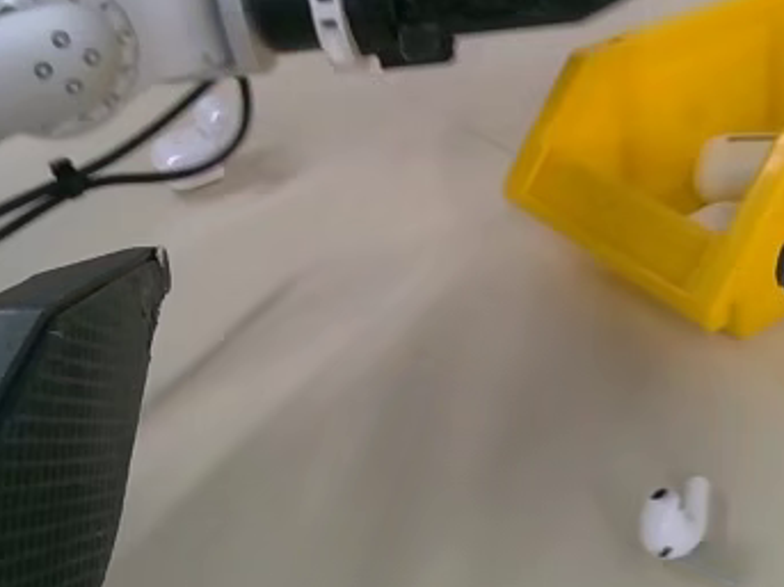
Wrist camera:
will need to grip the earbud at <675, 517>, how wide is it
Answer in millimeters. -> about 17 millimeters
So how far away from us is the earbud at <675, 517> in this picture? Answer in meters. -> about 0.24 meters
